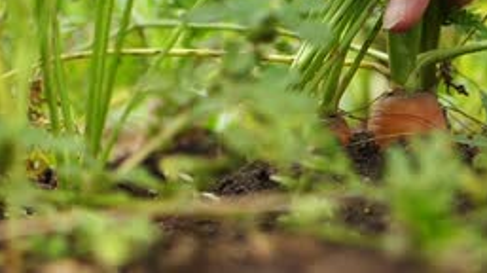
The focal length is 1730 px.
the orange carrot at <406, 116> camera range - 85 centimeters
